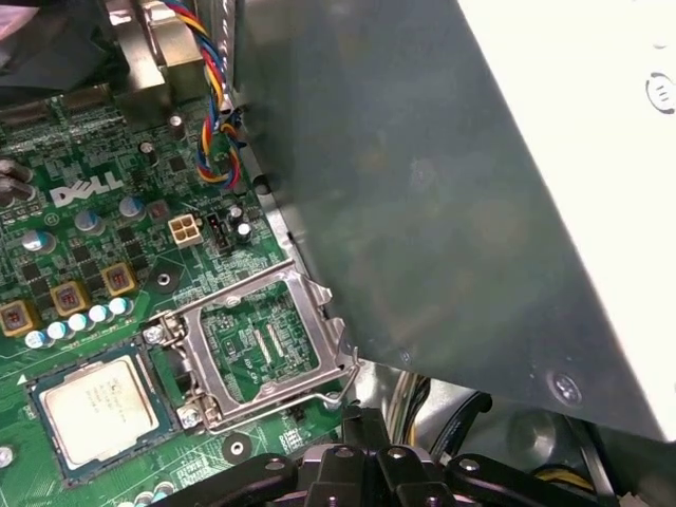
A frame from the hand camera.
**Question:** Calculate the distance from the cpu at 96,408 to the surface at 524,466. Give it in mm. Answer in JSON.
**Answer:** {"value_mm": 200}

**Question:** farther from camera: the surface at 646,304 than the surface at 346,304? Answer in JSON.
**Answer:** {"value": false}

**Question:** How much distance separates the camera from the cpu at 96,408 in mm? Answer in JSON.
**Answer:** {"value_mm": 154}

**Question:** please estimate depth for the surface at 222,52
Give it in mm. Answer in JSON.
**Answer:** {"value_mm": 171}

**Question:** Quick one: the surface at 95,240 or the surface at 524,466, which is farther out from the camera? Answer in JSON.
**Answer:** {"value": "surface at 524,466"}

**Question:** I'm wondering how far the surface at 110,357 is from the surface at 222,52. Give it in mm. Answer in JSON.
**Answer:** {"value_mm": 130}

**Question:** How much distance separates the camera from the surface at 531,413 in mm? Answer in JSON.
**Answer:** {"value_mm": 217}

